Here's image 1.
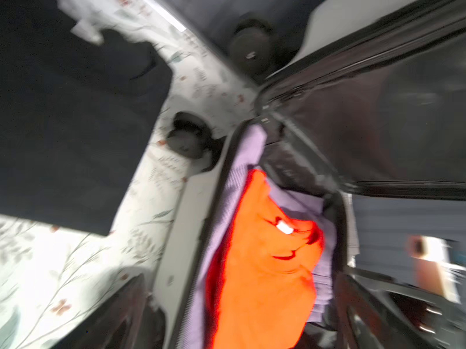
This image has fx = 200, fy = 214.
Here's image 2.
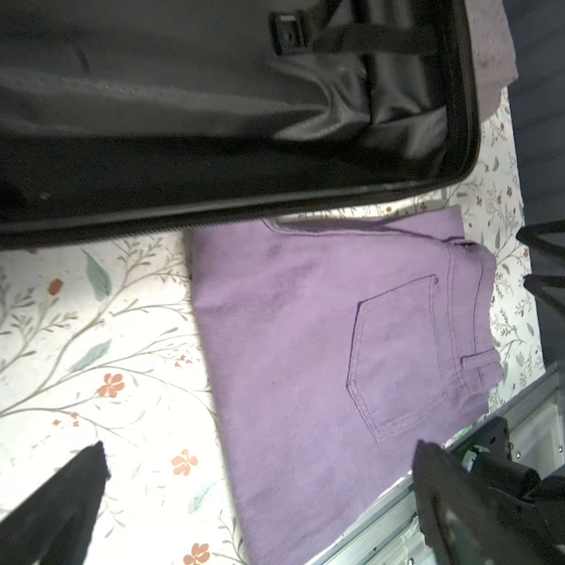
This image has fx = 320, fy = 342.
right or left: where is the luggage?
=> Left
